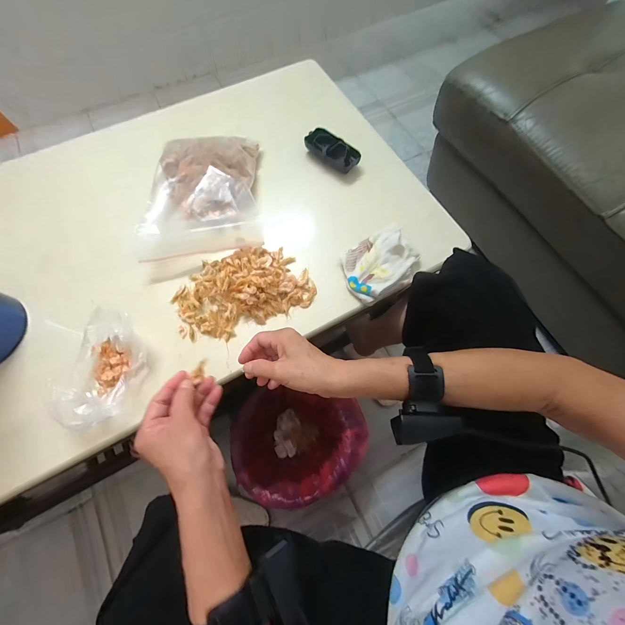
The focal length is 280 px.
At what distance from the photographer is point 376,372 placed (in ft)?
0.978

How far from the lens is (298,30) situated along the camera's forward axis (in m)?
1.388

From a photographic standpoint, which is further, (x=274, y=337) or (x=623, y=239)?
(x=623, y=239)

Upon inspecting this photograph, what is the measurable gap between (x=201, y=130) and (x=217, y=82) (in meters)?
1.128

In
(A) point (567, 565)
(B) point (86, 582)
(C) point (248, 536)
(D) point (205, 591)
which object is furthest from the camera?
(B) point (86, 582)

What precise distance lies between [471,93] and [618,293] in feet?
1.997

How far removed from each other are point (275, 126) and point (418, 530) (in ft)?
2.646

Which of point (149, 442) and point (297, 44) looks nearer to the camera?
point (149, 442)

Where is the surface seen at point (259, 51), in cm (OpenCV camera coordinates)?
(-28.0, -139.2, 147.8)

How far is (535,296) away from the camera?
84.7 cm

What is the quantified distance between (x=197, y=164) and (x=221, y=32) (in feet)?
5.033

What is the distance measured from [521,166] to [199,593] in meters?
0.985

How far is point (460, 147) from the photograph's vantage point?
85.4 cm

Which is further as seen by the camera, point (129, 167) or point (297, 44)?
point (297, 44)

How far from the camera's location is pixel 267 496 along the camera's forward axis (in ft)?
1.834

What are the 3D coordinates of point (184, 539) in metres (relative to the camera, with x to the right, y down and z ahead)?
(-0.116, 0.206, 0.251)

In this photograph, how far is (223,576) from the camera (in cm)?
24.5

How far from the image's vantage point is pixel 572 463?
1.427ft

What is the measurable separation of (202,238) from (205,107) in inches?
15.43

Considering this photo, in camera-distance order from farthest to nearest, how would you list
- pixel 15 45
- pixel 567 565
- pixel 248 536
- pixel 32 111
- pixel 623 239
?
pixel 32 111
pixel 15 45
pixel 623 239
pixel 248 536
pixel 567 565

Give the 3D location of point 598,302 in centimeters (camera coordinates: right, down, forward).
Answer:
(69.8, -2.5, 67.8)

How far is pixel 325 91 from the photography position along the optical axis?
59.7 cm

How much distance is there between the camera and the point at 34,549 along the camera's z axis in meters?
0.739
